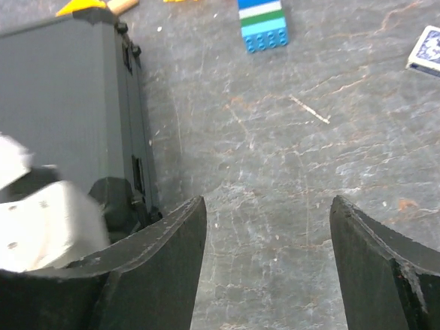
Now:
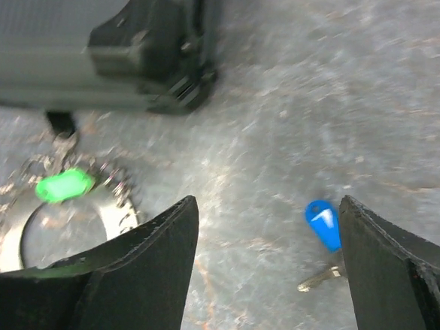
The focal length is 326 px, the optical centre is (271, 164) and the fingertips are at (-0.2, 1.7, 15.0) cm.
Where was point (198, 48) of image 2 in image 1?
[143, 201]
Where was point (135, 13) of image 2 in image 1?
[97, 192]
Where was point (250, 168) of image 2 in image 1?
[204, 272]
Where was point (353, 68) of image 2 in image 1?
[253, 179]
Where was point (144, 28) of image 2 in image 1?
[104, 201]
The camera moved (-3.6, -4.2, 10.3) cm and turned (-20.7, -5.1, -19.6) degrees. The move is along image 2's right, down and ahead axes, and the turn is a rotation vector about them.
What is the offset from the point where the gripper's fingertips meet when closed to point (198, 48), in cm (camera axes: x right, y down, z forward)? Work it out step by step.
In image 1: (143, 201)
Lens distortion: small, but the point shifts too little to triangulate reliably
Estimated depth ≈ 21.4 cm
Right of the camera = (x - centre x) * depth / focal length = (198 - 271) * 21.4 / 326 = -4.8 cm
Down from the camera = (y - centre y) * depth / focal length = (48 - 164) * 21.4 / 326 = -7.6 cm
Offset = (right, down, depth) - fingertips = (-4.8, -7.6, 21.4) - (-0.2, 1.7, 15.0) = (-4.6, -9.3, 6.4) cm
Between the fingers? no
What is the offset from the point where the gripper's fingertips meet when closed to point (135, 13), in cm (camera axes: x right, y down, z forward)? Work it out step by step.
In image 1: (97, 192)
Lens distortion: small
With the camera's turn undone = (97, 192) rotated by (20.7, 5.1, 19.6) degrees = (143, 17)
Parallax in x = 143 - 135 = 8 px, too small to triangulate
Estimated depth ≈ 19.1 cm
Right of the camera ≈ -8.0 cm
Down from the camera ≈ -9.0 cm
Offset = (right, down, depth) - fingertips = (-8.0, -9.0, 19.1) - (-0.2, 1.7, 15.0) = (-7.8, -10.7, 4.1) cm
Between the fingers? no
